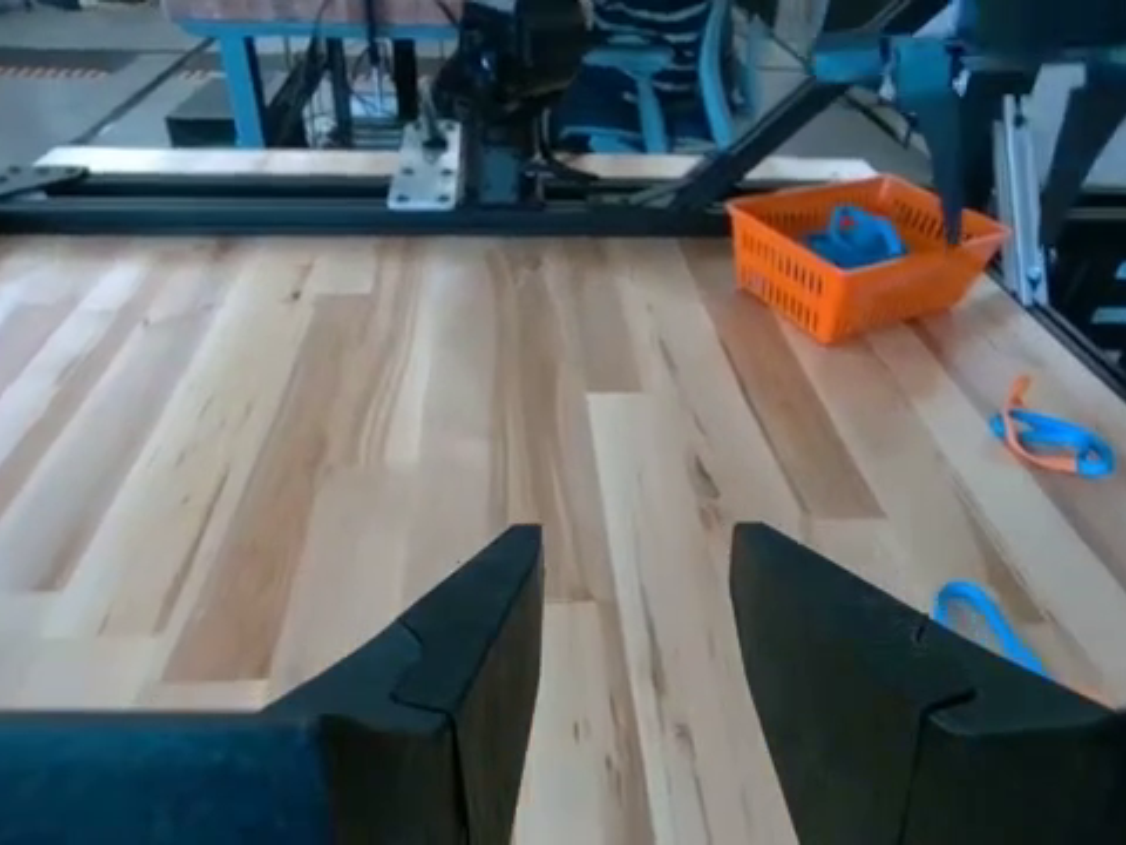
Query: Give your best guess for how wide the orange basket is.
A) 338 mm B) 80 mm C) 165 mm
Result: C) 165 mm
